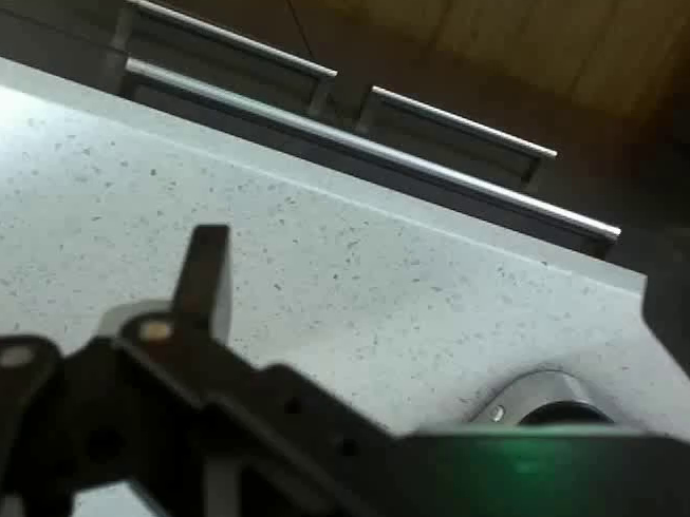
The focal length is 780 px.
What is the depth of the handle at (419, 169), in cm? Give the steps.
Actual size ≈ 32.6 cm
Endpoints: (125, 65), (616, 240)
Apparent size = sqrt((616 - 125)^2 + (240 - 65)^2) = 521 px
Depth = focal length * actual size / apparent size = 780 * 32.6 / 521 = 48.8 cm
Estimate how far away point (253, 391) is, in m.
0.09
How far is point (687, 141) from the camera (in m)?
1.25
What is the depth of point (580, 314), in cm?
43.3
